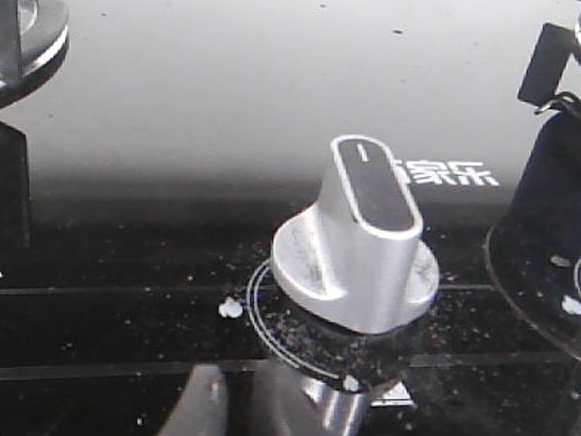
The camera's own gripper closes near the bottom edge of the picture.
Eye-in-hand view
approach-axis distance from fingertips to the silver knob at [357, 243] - 5.4 centimeters
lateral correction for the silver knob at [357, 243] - right 2.7 centimeters
